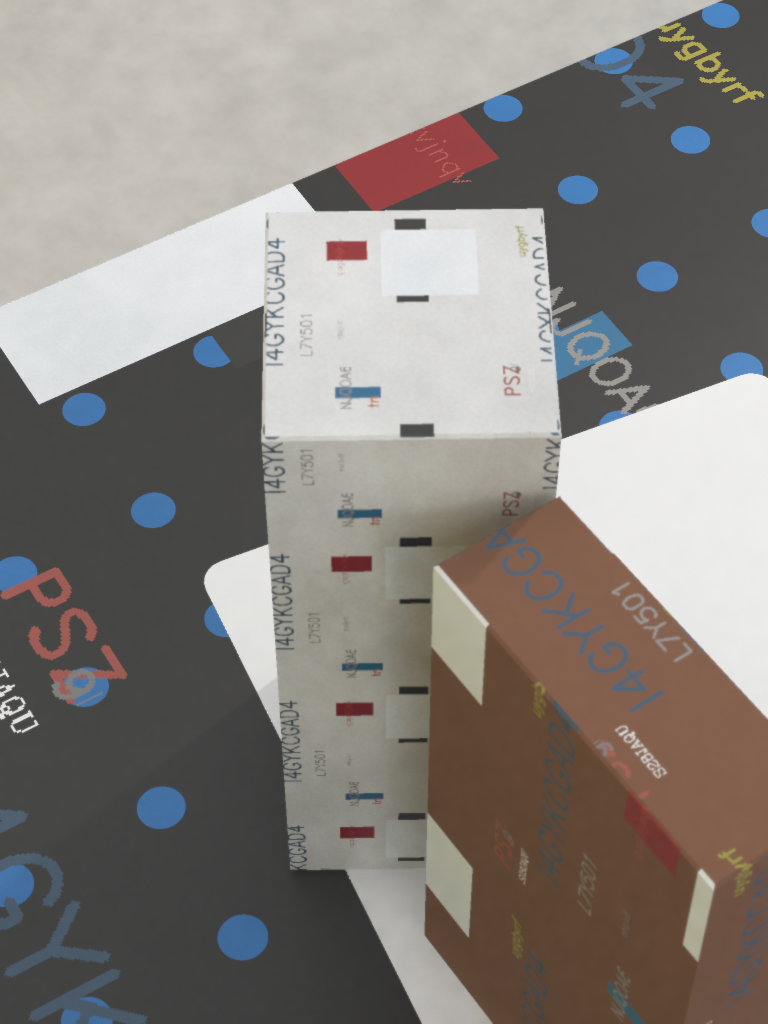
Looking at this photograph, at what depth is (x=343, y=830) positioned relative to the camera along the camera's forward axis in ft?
2.23

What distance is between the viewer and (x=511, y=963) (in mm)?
629

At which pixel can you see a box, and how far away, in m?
(389, 486), 0.554 m

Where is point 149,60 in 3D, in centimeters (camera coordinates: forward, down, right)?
(200.6, -37.7, -19.6)

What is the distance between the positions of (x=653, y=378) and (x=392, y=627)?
242 millimetres

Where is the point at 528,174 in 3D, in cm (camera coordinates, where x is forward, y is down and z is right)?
(87.2, -12.3, 5.2)

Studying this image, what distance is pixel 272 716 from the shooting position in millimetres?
730

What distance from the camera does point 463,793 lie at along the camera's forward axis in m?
0.60

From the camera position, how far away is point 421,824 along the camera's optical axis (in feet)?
2.22

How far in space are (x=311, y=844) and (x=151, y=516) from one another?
142 millimetres

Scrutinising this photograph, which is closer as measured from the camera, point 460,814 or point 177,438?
point 460,814

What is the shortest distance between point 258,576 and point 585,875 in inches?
9.29

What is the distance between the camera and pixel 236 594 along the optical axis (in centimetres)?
75.8

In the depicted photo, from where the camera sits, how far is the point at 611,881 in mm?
540

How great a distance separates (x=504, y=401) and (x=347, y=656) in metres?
0.10

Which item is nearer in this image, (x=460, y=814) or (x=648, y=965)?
(x=648, y=965)

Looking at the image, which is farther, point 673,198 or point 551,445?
point 673,198

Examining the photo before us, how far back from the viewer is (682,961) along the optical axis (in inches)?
20.69
